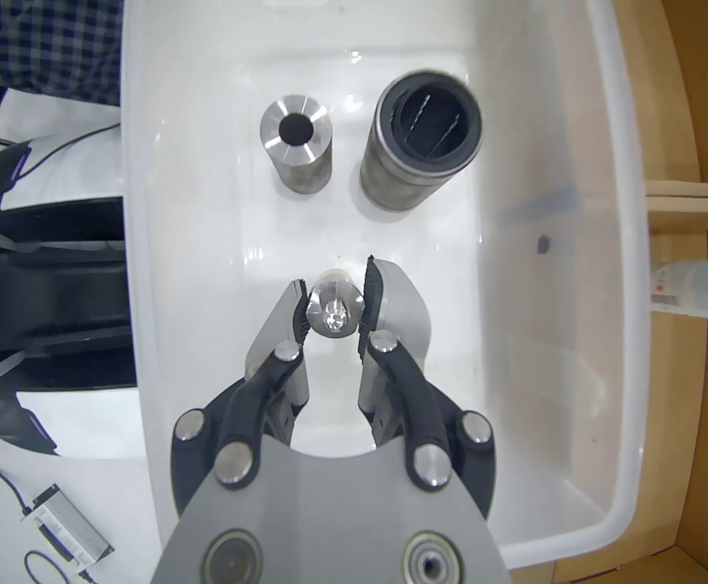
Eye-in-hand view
Operator: Is the gap between the camera and the spot at pixel 579,87 smaller than 2 inches?
Robot: no
Operator: I want to know how far the bored steel bushing at pixel 296,145 is from the camera. Round it.
Robot: 6 inches
Operator: The spot at pixel 237,366: less than 5 inches from camera?
Robot: no
